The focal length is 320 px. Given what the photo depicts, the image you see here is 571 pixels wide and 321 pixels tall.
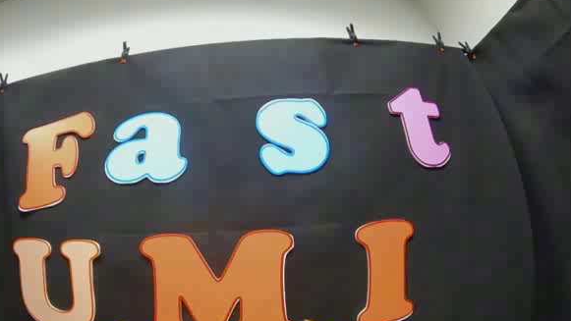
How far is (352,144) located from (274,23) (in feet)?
3.357

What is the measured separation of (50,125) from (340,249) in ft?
3.232

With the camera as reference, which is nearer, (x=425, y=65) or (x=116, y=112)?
(x=116, y=112)

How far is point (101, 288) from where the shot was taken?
634mm

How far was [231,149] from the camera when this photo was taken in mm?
820

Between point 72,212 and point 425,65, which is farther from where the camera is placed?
point 425,65

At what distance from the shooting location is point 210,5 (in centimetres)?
154.4

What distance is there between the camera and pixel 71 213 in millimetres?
719

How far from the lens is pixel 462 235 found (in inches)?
30.51

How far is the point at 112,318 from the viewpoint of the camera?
60.5 cm

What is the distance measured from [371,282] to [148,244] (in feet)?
1.791

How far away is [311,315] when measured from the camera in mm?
655

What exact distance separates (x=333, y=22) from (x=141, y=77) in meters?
1.114

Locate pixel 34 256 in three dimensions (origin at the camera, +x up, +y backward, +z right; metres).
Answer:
(-0.296, -0.657, -0.685)

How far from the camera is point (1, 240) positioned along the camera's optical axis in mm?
672

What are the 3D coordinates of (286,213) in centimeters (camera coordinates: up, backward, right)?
(-14.3, -75.5, 0.4)

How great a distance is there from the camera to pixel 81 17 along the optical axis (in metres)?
1.460

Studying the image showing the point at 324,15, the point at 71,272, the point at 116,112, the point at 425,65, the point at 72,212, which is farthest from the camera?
the point at 324,15

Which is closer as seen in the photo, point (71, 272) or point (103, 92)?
point (71, 272)

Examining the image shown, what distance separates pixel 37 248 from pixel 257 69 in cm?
89.4

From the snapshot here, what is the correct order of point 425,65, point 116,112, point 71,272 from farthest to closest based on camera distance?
point 425,65, point 116,112, point 71,272

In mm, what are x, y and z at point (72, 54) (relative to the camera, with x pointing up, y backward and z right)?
(669, -1308, -1040)

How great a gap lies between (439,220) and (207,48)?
3.026ft
